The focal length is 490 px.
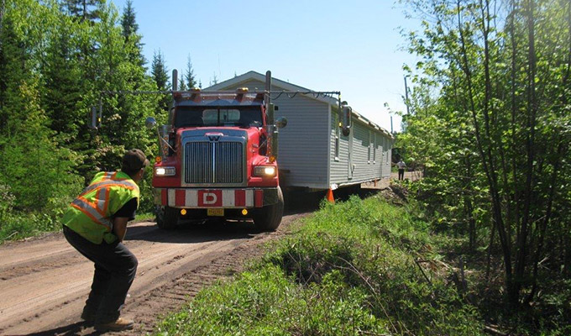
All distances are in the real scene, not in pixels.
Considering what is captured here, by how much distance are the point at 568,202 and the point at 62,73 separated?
1789cm

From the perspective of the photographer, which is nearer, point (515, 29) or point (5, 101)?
point (515, 29)

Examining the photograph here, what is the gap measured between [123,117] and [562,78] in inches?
816

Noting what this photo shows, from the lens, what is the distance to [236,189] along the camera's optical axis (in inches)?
375

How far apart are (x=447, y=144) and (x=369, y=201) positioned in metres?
11.4

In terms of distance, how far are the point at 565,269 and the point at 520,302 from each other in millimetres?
1035

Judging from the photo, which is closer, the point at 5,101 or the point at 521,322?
the point at 521,322

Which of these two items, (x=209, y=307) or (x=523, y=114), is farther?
(x=523, y=114)

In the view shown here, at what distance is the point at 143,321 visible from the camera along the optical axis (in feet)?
14.5

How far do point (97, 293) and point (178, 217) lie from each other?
5914 mm

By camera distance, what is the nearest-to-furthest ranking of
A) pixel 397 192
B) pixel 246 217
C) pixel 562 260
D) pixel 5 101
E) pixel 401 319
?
pixel 401 319
pixel 562 260
pixel 246 217
pixel 5 101
pixel 397 192

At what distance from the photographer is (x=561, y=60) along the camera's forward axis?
582 cm

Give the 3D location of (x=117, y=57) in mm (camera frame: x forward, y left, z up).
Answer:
(25812, 8808, 5777)

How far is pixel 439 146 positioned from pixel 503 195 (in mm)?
1136

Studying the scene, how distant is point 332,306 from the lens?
4656mm

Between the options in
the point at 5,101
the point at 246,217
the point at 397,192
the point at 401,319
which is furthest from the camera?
the point at 397,192

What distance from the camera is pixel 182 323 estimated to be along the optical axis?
4141 mm

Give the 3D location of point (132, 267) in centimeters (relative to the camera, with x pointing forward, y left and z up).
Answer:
(423, 132, -85)

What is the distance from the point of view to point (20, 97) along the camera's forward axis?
610 inches

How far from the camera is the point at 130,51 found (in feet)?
91.2

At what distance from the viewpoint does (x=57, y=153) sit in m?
12.0

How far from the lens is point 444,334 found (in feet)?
15.4

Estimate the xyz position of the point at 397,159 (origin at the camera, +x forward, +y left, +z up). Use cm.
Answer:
(4509, -1025, 81)
